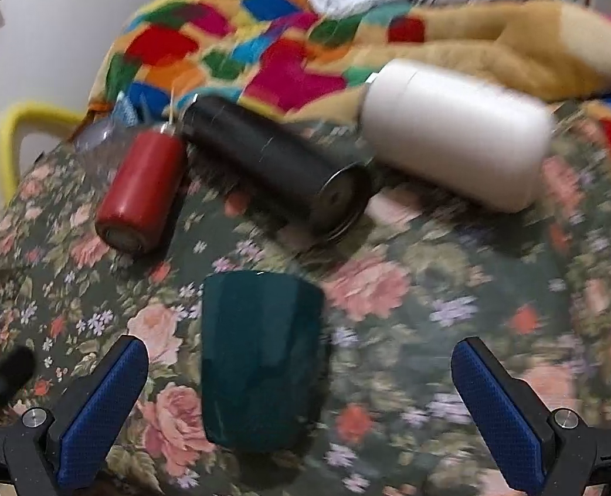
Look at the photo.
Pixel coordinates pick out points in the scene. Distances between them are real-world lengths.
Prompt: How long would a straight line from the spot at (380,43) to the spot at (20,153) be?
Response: My estimate is 134.2 centimeters.

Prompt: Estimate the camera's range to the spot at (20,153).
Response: Somewhere near 106.3 centimeters.

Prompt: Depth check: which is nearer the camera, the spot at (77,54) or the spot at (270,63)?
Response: The closer one is the spot at (270,63).

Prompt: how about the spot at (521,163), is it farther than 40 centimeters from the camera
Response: no

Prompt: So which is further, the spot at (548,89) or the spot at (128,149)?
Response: The spot at (548,89) is the more distant one.

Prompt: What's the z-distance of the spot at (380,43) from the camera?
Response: About 62.8 centimeters from the camera.

